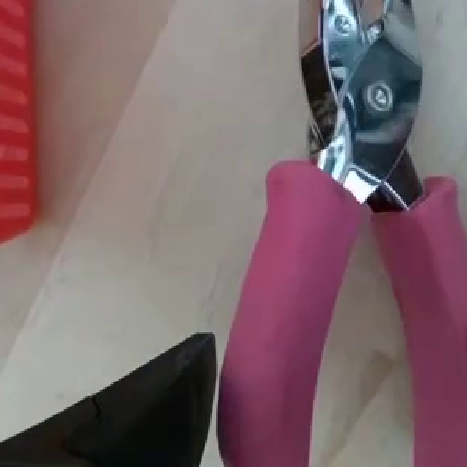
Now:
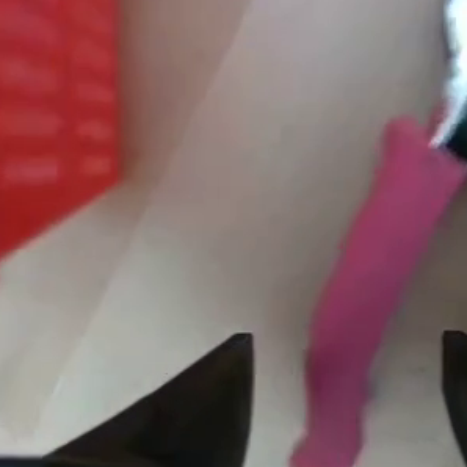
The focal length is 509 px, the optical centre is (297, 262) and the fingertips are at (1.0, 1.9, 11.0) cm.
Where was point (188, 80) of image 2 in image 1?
[96, 134]
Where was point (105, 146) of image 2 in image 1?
[19, 195]
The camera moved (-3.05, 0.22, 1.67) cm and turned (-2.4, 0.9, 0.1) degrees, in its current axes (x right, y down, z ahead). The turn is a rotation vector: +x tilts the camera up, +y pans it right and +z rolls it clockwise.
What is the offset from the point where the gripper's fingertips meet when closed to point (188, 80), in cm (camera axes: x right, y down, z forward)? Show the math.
Same point in image 1: (96, 134)
Lens distortion: small
Without the rotation = (96, 134) rotated by (2.4, -0.9, -0.1) degrees = (84, 111)
Shift in x = 84 - 188 = -104 px
Pixels from centre = 84 - 297 = -213 px
Depth = (focal length * move right - pixels from centre * move ahead) / shift = (509 * (-3.05) - (-213) * 1.67) / (-104) = (-1552.45 - (-355.71)) / (-104) = -1196.74 / (-104) = 11.5 cm
Right of the camera = (x - centre x) * depth / focal length = (188 - 297) * 11.5 / 509 = -2.5 cm
Down from the camera = (y - centre y) * depth / focal length = (80 - 262) * 11.5 / 509 = -4.1 cm
Offset = (right, down, depth) - fingertips = (-2.5, -4.1, 11.5) - (1.0, 1.9, 11.0) = (-3.5, -6.0, 0.5) cm
Between the fingers? no
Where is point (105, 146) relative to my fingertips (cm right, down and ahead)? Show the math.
Same point in image 1: (19, 195)
Lens distortion: small
Without the rotation = (19, 195) rotated by (2.4, -0.9, -0.1) degrees = (7, 173)
Shift in x = 7 - 105 = -98 px
Pixels from centre = 7 - 297 = -290 px
Depth = (focal length * move right - pixels from centre * move ahead) / shift = (509 * (-3.05) - (-290) * 1.67) / (-98) = (-1552.45 - (-484.3)) / (-98) = -1068.15 / (-98) = 10.9 cm
Right of the camera = (x - centre x) * depth / focal length = (105 - 297) * 10.9 / 509 = -4.1 cm
Down from the camera = (y - centre y) * depth / focal length = (146 - 262) * 10.9 / 509 = -2.5 cm
Offset = (right, down, depth) - fingertips = (-4.1, -2.5, 10.9) - (1.0, 1.9, 11.0) = (-5.1, -4.4, -0.1) cm
Between the fingers? no
